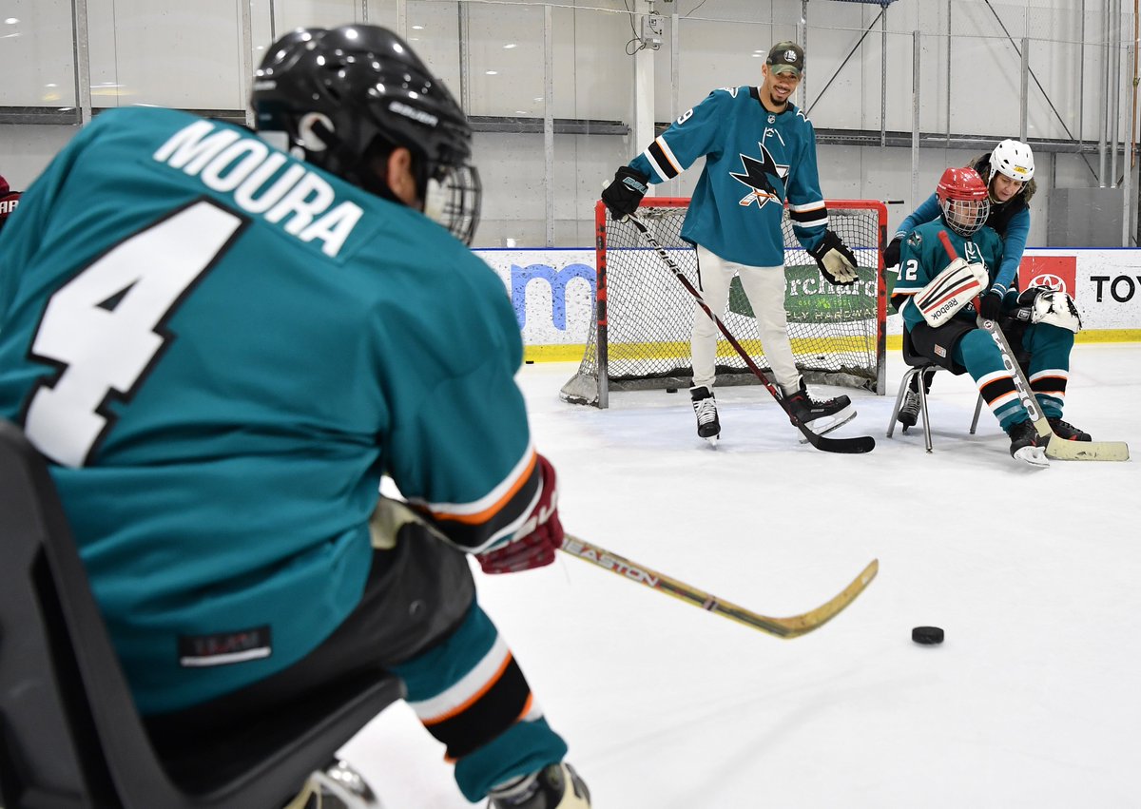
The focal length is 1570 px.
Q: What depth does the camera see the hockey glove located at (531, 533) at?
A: Looks like 8.6 ft.
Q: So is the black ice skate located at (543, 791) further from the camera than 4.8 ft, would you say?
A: yes
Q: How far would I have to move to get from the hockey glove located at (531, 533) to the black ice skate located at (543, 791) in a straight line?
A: My estimate is 1.4 ft.
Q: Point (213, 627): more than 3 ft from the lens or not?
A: yes
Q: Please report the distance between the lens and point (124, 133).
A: It's roughly 7.4 ft from the lens.
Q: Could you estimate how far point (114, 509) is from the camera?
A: Its depth is about 6.7 ft.
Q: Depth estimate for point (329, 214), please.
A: Looks like 7.2 ft.
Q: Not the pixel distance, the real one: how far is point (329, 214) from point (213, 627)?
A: I'd say 1.9 ft.
